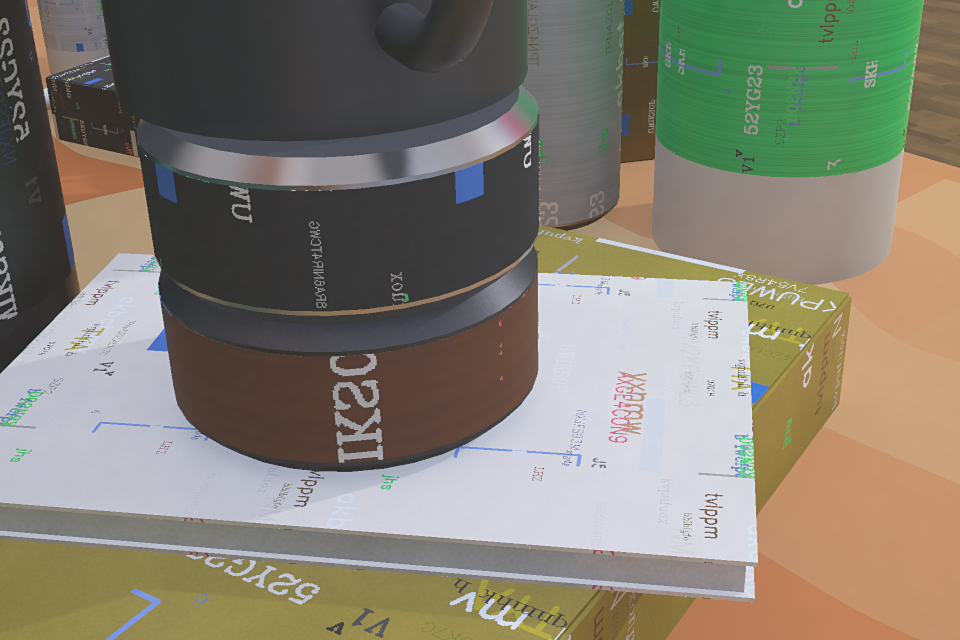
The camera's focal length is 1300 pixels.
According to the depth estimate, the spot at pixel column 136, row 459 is 0.281 m from the camera.
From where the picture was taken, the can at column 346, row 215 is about 0.244 m away.
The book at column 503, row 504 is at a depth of 0.263 m.
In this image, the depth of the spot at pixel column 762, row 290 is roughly 0.367 m.
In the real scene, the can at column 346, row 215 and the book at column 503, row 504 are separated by 0.067 m, point to point.
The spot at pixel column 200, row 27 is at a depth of 0.244 m.
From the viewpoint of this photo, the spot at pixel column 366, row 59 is 0.245 m away.
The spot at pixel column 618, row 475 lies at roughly 0.271 m from the camera.
